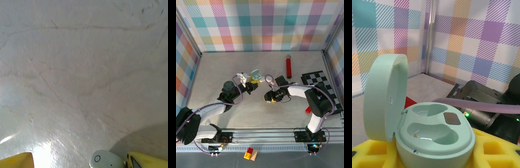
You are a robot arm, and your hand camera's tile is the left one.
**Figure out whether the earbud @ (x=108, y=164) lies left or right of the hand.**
right

